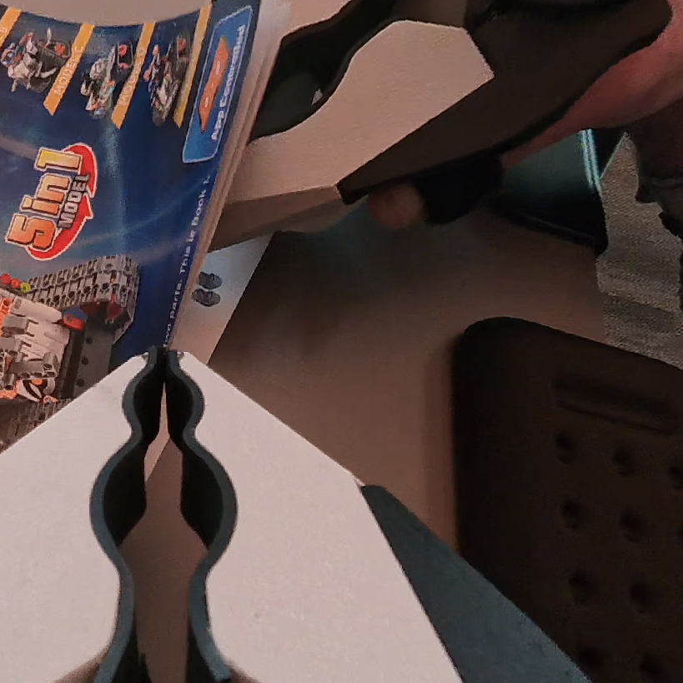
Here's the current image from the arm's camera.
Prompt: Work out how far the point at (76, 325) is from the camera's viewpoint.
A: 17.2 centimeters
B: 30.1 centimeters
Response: A: 17.2 centimeters

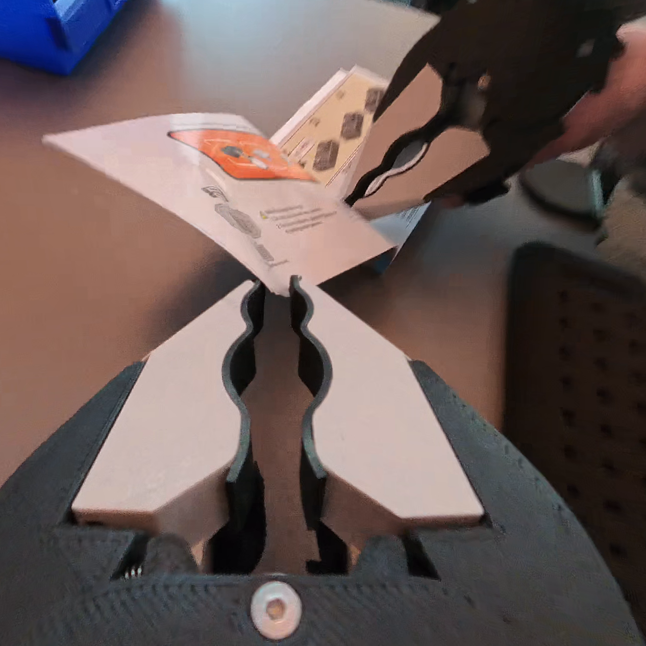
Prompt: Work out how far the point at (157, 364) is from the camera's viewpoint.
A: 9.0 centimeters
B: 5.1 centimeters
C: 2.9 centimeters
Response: A: 9.0 centimeters

